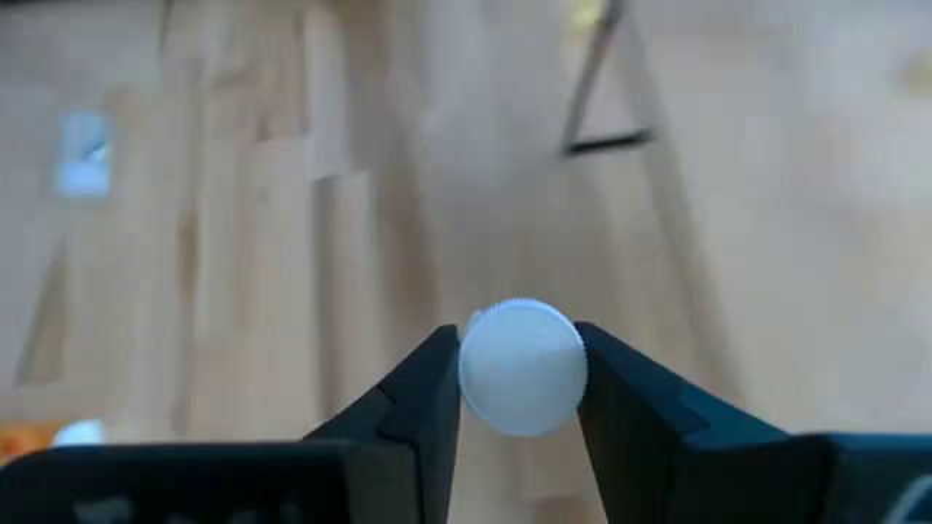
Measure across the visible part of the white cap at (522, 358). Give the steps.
Actual size ~ 2.6 cm
Edges: (522, 299), (522, 435)
Size in pixels = 435 - 299 = 136 px
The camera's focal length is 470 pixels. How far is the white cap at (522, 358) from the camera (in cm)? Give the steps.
Depth = focal length * actual size / size in pixels = 470 * 2.6 / 136 = 9.0 cm
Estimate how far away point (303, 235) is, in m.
0.355
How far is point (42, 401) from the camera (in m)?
0.323
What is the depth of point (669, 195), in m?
0.359
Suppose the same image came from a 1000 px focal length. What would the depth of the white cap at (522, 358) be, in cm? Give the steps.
Depth = focal length * actual size / size in pixels = 1000 * 2.6 / 136 = 19.1 cm
